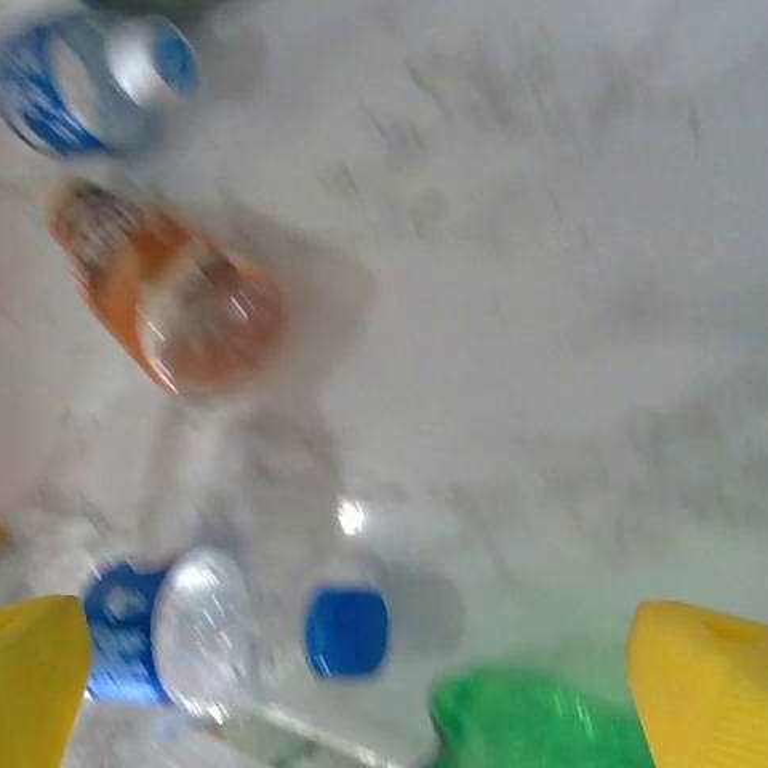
(1) In the camera's image, would moving the green bottle seen at (503, 716) straight to the right head it toward the blue Pocari Sweat bottle seen at (84, 80)?
[A] yes
[B] no
Solution: [B] no
(2) The blue Pocari Sweat bottle seen at (84, 80) should sit in the middle of the final image. Adding canvas is not allowed, only trimming: which side, right or left?
[A] right
[B] left
Solution: [A] right
(3) If the robot must leave behind whichever item appears nearer the top of the photo, which of the blue Pocari Sweat bottle seen at (84, 80) or the green bottle seen at (503, 716) does it take?
[A] the green bottle
[B] the blue Pocari Sweat bottle
Solution: [A] the green bottle
(4) If a torch held at the camera lights two identical objects, which ends up lit more weakly, the blue Pocari Sweat bottle seen at (84, 80) or the green bottle seen at (503, 716)?
[A] the green bottle
[B] the blue Pocari Sweat bottle
Solution: [B] the blue Pocari Sweat bottle
